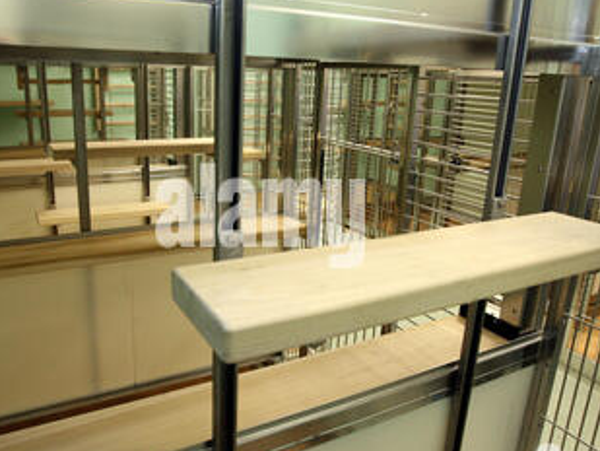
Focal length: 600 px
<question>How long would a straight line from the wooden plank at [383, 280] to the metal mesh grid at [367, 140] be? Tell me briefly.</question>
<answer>About 1.89 m.</answer>
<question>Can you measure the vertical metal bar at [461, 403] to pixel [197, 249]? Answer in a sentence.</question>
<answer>It comes to 1.49 m.</answer>
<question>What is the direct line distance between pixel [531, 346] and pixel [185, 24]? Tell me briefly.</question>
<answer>Roughly 1.19 m in a straight line.</answer>
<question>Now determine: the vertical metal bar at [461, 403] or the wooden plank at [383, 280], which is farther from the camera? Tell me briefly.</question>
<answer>The vertical metal bar.</answer>
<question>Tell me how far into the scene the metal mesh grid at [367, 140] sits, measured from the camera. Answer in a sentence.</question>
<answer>It's about 2.69 m away.</answer>
